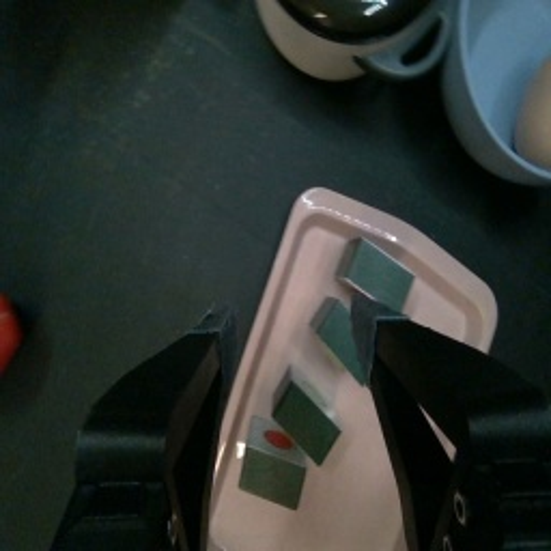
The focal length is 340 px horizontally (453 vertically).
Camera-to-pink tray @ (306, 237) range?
roughly 22.9 centimetres

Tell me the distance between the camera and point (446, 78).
roughly 19.8 centimetres

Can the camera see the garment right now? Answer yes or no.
no

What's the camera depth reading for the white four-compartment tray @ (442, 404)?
I can't find the white four-compartment tray in this picture.

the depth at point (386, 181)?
roughly 23.1 centimetres

